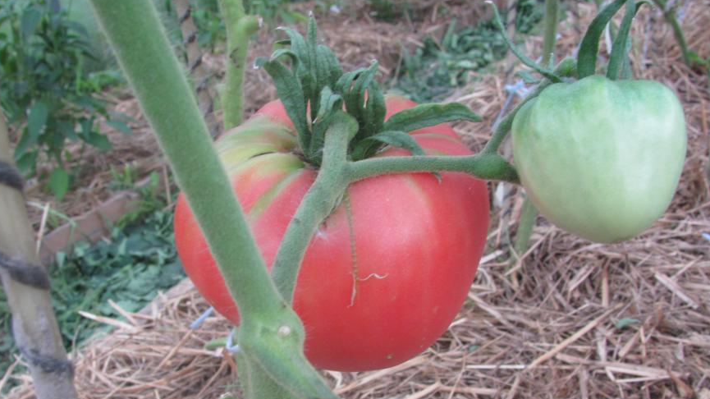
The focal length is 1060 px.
The real-world length of the tomato calyx @ 348,96 comes to approximately 7.3 centimetres.
The true width of the green tomato fruit @ 602,154 is 4.6 centimetres.
The span of the ripe red tomato @ 357,247 from edge to edge is 9.4 centimetres.
